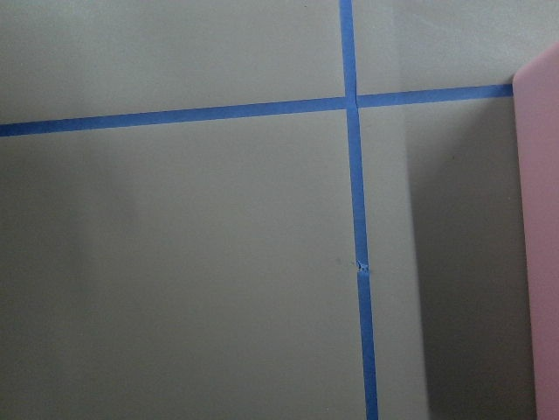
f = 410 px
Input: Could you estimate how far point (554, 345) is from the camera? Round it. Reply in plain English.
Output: Point (554, 345) lies at roughly 29cm from the camera.
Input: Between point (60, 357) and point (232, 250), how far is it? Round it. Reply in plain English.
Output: As the crow flies, point (232, 250) to point (60, 357) is 17cm.
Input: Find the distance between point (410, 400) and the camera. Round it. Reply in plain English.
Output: The camera sees point (410, 400) at a depth of 34cm.
